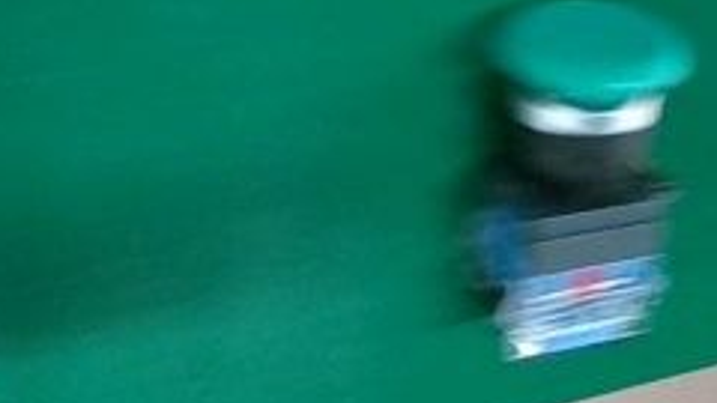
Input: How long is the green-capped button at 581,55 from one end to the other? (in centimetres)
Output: 4.5
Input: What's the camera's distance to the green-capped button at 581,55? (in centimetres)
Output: 25.0
